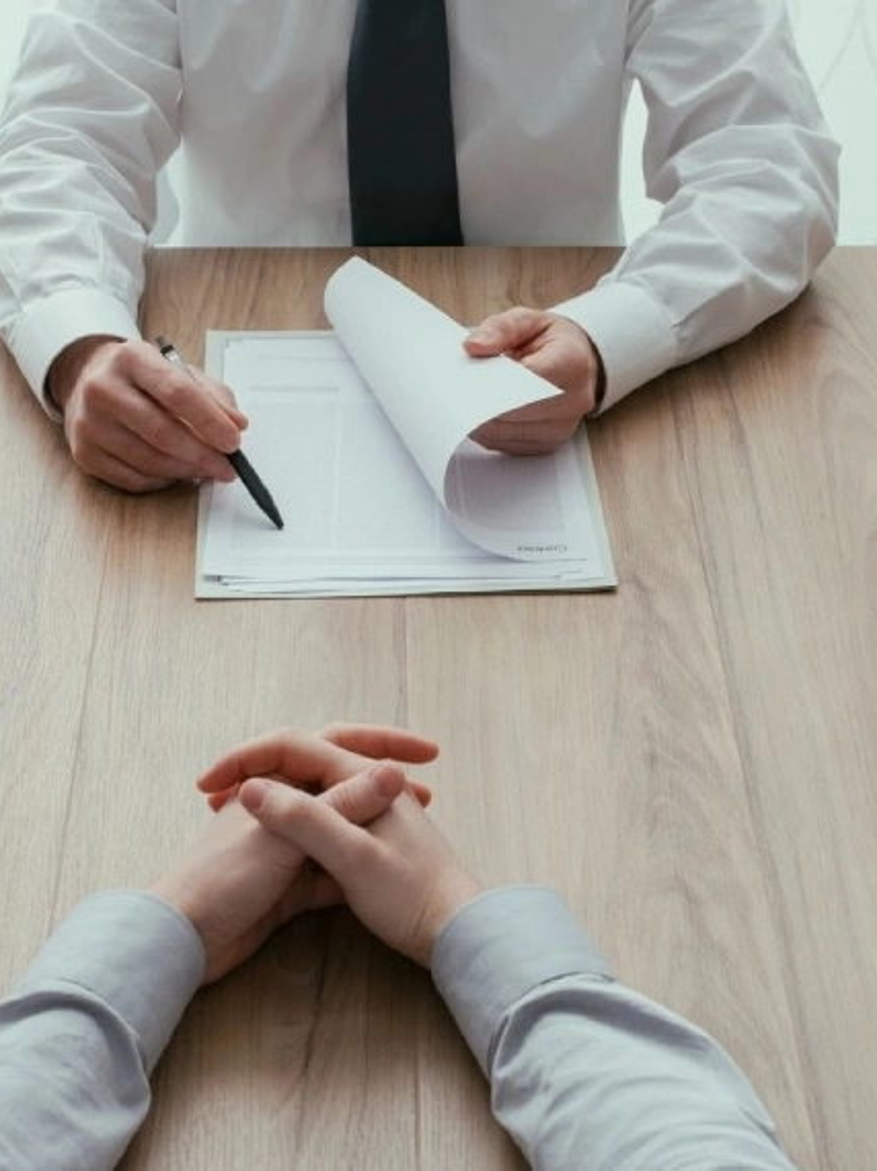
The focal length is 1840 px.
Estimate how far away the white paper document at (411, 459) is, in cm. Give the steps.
Endpoints: (199, 493), (599, 493)
True size ≈ 27.5 cm
Size in the image = 599 - 199 = 400 px
Distance = focal length * true size / size in the image = 1840 * 27.5 / 400 = 126.5 cm
